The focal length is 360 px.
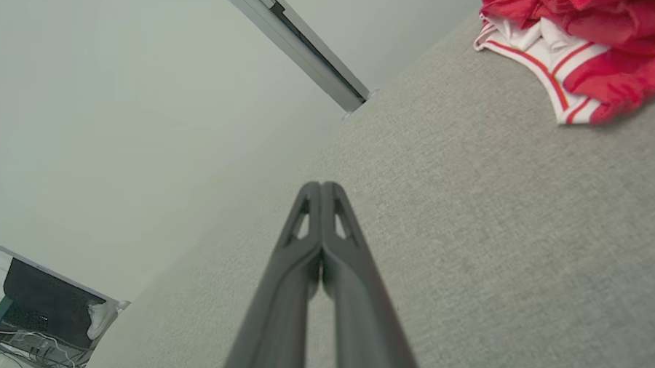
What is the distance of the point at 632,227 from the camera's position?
0.485 feet

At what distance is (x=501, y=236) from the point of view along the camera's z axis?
7.32 inches

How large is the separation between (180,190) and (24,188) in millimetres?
385

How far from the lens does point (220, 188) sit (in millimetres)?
864

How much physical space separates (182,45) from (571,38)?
24.55 inches

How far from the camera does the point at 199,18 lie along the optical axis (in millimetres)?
618

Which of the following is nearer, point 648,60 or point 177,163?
point 648,60

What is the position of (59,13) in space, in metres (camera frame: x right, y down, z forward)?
(-0.475, -0.302, 0.605)

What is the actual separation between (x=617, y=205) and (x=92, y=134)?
0.891 meters

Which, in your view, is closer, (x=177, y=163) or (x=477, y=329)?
(x=477, y=329)

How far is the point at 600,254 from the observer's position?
15.1 cm

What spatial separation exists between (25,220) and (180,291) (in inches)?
30.19

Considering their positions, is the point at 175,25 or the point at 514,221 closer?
the point at 514,221

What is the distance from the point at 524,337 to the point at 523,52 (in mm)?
199

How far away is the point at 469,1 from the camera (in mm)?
609

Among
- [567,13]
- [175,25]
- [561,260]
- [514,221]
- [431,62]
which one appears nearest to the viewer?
[561,260]

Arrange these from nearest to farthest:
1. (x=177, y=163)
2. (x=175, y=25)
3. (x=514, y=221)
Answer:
(x=514, y=221) < (x=175, y=25) < (x=177, y=163)

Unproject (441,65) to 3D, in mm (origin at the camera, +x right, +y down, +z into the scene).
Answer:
(110, -116, 342)

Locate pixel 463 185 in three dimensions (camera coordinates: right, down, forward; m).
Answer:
(0.085, 0.000, 0.222)

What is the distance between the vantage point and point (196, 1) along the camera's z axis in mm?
599

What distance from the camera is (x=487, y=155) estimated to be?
0.734 feet

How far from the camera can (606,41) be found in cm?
18.2

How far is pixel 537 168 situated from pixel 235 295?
27.7cm
